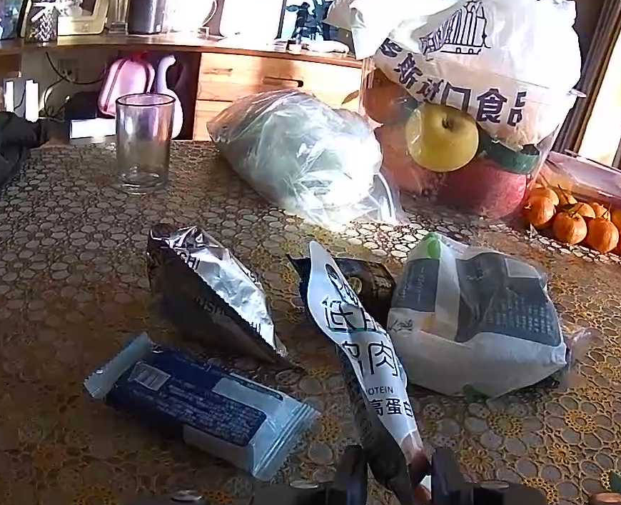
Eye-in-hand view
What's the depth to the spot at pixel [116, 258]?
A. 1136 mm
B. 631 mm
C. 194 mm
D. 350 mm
D
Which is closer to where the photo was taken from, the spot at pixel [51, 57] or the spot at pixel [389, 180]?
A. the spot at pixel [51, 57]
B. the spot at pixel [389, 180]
B
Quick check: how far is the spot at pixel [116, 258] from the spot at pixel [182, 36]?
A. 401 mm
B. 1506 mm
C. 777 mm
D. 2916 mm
B
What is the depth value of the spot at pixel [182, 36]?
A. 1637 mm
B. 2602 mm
A
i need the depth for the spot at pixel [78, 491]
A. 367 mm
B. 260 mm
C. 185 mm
C
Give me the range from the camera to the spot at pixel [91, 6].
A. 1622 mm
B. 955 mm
A
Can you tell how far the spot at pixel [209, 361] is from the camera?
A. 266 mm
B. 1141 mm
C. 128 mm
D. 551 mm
A
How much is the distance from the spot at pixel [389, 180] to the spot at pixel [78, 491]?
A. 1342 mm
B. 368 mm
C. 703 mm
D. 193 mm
B
